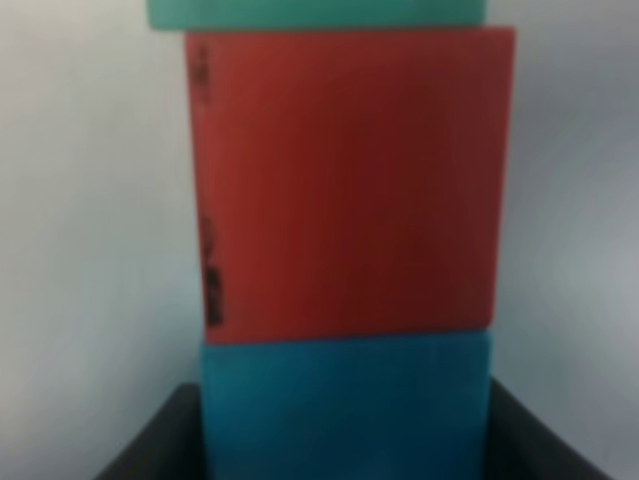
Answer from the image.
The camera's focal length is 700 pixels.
### Which is the closer of the two, the red block at pixel [349, 186] or the spot at pixel [36, 425]?
the red block at pixel [349, 186]

### Which is the closer of the two, the blue block at pixel [348, 416] or the spot at pixel [610, 168]?
the blue block at pixel [348, 416]

### Which is the closer of the two, the spot at pixel [8, 88] or the spot at pixel [225, 113]?
the spot at pixel [225, 113]

### Which is the closer of the two, the spot at pixel [260, 343] or the spot at pixel [617, 56]?
the spot at pixel [260, 343]

### Give me the depth of the spot at pixel [442, 121]. Report lengths in centimetres.
9.1 centimetres

### what's the real distance the spot at pixel [442, 121] to the spot at pixel [610, 168]
Report lengths in centimetres.
5.0 centimetres

